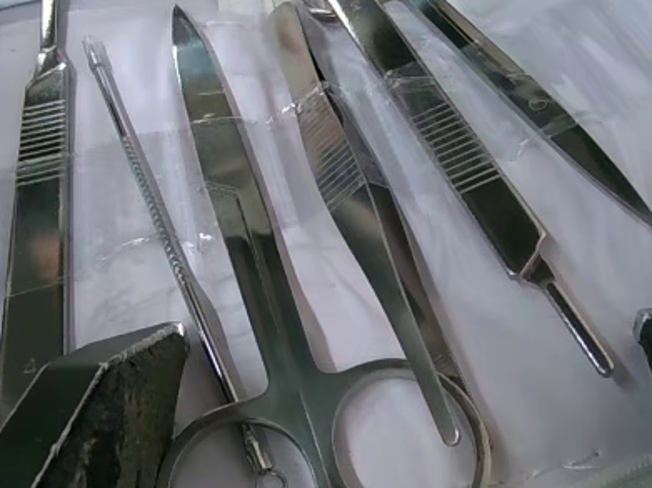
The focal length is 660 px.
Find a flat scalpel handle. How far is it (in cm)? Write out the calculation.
Position in the image: (37, 209)
Opposite edges: (14, 208), (71, 213)
Size in the image = √((71 - 14)² + (213 - 208)²) = 57 px
True size ≈ 1.1 cm
Depth = focal length × true size / size in the image = 660 × 1.1 / 57 = 12.7 cm
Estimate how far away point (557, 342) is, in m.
0.10
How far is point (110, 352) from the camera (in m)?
0.09
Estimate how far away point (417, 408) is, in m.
0.10
